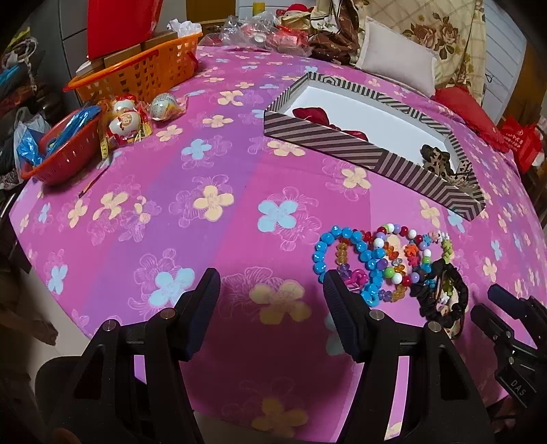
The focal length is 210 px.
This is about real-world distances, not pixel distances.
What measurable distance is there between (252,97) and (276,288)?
306 millimetres

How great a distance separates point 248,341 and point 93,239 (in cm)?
18.3

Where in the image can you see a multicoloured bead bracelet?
[397,253]

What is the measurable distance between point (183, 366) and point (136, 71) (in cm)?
41.4

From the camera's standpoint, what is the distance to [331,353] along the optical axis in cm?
12.6

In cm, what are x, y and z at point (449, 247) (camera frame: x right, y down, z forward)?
(19.7, 2.6, 16.9)

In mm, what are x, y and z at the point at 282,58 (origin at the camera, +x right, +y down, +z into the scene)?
(38, -531, 526)

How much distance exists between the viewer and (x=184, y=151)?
23.4 cm

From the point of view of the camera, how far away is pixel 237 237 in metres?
0.175

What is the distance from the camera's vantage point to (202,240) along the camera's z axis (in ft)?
0.561

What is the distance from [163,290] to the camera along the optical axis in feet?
0.474

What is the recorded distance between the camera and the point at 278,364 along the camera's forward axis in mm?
121

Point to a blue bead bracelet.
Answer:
(328,253)

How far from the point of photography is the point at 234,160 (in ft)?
0.744

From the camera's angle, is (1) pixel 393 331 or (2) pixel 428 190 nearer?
(1) pixel 393 331

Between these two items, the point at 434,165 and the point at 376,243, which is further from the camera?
the point at 434,165

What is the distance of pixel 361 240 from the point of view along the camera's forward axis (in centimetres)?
16.7

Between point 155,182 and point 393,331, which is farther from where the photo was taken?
point 155,182

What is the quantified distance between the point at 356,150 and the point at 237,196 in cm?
14.3
